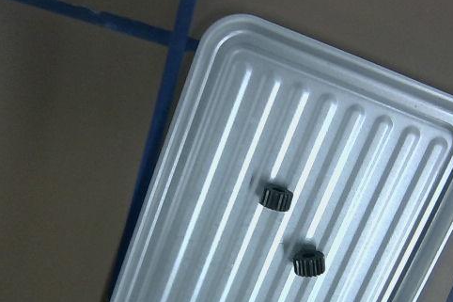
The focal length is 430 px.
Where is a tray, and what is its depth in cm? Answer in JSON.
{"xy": [367, 135], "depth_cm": 29.1}
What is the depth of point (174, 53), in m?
0.281
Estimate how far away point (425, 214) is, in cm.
30.3
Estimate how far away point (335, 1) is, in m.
0.275
